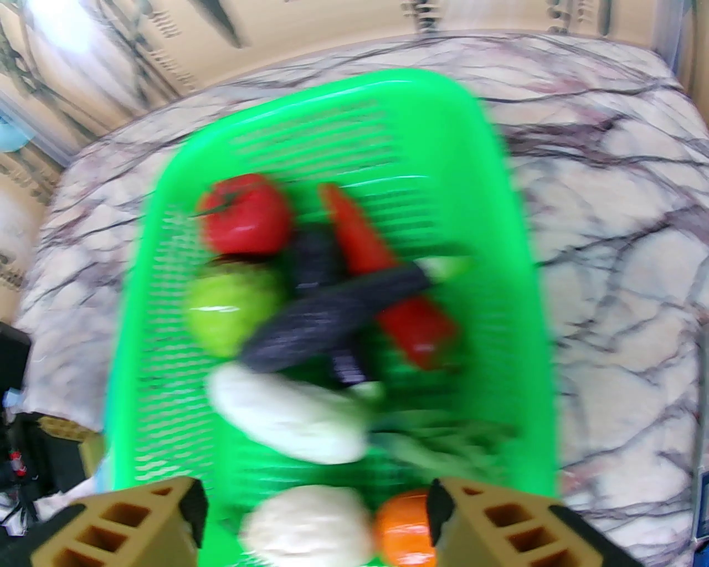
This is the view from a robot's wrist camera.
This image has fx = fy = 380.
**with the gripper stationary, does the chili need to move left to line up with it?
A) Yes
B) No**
A

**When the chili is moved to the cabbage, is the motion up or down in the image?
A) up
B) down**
B

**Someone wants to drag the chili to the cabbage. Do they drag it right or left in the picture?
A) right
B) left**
B

